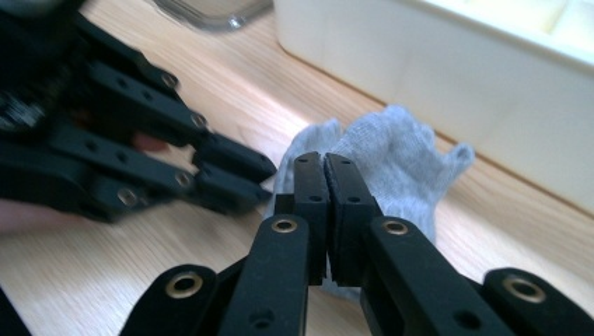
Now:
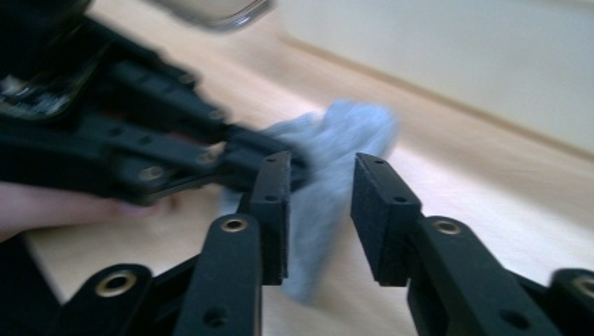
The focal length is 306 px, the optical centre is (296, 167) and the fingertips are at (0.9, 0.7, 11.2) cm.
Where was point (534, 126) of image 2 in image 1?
[517, 167]
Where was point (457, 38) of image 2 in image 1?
[459, 77]
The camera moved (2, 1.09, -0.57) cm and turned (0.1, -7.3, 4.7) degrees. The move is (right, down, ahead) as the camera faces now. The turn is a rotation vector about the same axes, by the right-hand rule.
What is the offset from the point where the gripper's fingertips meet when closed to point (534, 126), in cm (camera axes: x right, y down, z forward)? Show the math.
Same point in image 1: (517, 167)
Lens distortion: small
With the camera's turn undone = (517, 167) rotated by (-0.1, 7.3, -4.7) degrees = (582, 146)
Disparity in x = 582 - 534 = 48 px
Pixels from centre = 582 - 296 = 286 px
Depth = (focal length · move right - pixels from centre · move ahead) / disparity = (306 · 2 - 286 · (-0.57)) / 48 = (612 - (-163.02)) / 48 = 775.02 / 48 = 16.1 cm
Right of the camera ≈ 12.7 cm
Down from the camera ≈ -2.2 cm
From the fingertips = (right, down, depth) - fingertips = (12.7, -2.2, 16.1) - (0.9, 0.7, 11.2) = (11.8, -2.9, 4.9) cm
Would closing now pinch that exact spot? no
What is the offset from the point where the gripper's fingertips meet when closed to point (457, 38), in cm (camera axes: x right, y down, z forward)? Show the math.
Same point in image 1: (459, 77)
Lens distortion: small
With the camera's turn undone = (459, 77) rotated by (-0.1, 7.3, -4.7) degrees = (504, 55)
Disparity in x = 504 - 457 = 47 px
Pixels from centre = 504 - 296 = 208 px
Depth = (focal length · move right - pixels from centre · move ahead) / disparity = (306 · 2 - 208 · (-0.57)) / 47 = (612 - (-118.56)) / 47 = 730.56 / 47 = 15.5 cm
Right of the camera ≈ 8.2 cm
Down from the camera ≈ -6.7 cm
From the fingertips = (right, down, depth) - fingertips = (8.2, -6.7, 15.5) - (0.9, 0.7, 11.2) = (7.3, -7.4, 4.3) cm
Would closing now pinch that exact spot? no
